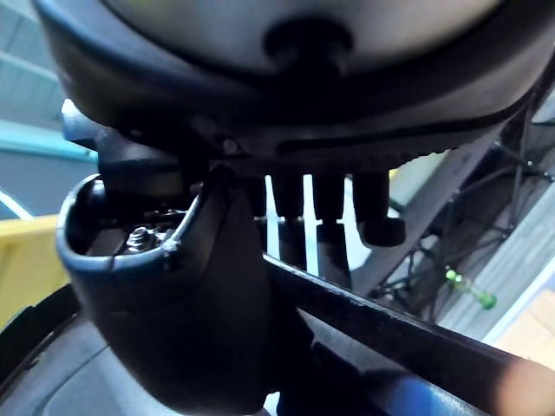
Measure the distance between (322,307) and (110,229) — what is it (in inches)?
2.34

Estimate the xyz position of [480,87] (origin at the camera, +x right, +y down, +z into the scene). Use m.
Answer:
(0.040, -0.025, 0.053)

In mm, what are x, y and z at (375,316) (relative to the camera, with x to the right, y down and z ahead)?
(22, 25, 64)

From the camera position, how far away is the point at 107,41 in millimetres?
47

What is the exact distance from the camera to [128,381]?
11.4 cm

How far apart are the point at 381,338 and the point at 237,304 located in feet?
0.114

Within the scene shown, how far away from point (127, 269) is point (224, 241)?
2.0 centimetres

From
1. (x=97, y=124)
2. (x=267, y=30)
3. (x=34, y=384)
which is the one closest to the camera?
(x=267, y=30)

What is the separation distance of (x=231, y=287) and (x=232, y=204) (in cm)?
2.0

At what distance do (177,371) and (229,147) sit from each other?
0.173ft

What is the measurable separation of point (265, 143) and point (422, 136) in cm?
3.7

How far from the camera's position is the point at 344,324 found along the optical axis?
6.6 cm

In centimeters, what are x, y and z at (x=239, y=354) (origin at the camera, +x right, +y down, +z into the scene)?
(-1.1, 3.6, 6.6)

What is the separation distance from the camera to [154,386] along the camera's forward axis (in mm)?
63

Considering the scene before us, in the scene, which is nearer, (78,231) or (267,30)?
(267,30)

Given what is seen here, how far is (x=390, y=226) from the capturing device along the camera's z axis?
0.135 metres

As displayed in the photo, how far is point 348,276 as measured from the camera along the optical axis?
11.8 cm

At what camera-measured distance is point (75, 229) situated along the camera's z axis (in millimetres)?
66

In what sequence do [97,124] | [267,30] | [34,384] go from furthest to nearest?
[34,384] → [97,124] → [267,30]

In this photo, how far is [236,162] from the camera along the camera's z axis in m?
0.066

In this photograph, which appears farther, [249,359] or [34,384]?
[34,384]

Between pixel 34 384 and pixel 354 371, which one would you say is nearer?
pixel 354 371

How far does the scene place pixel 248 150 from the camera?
0.061 metres
